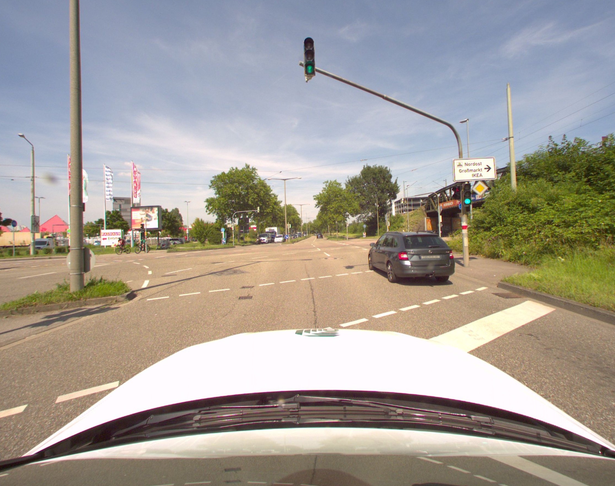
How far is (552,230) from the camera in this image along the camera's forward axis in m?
9.26

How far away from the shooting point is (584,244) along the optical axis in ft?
27.1

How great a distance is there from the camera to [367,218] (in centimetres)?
6143

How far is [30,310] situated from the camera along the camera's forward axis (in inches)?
219

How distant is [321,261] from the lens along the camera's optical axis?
13.4 metres

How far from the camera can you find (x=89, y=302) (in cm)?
604

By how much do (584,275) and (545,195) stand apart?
822 cm

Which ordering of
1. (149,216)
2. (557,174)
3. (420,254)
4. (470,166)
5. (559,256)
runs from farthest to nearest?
(149,216) → (557,174) → (470,166) → (559,256) → (420,254)

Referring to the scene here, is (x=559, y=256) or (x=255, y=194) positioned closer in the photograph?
(x=559, y=256)

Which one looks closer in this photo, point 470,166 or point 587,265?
point 587,265

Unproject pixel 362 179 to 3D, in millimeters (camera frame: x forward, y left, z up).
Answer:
(61487, -12958, 14788)

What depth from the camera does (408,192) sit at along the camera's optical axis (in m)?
51.6

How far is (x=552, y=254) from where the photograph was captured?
9.52m

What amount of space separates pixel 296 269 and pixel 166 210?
47085 mm

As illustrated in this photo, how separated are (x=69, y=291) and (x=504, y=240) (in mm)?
16059

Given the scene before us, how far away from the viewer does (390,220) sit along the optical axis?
57.9 metres

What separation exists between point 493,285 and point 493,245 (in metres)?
6.16

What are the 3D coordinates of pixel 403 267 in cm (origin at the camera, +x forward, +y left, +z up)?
(690, -250, -62)

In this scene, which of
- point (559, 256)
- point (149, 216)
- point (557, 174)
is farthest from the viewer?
point (149, 216)

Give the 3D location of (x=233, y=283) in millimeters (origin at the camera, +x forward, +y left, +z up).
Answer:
(8055, 2206, -1188)

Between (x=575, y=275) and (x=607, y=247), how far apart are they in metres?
2.40

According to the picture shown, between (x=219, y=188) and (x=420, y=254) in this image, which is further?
(x=219, y=188)

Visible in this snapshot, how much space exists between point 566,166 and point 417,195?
861 inches
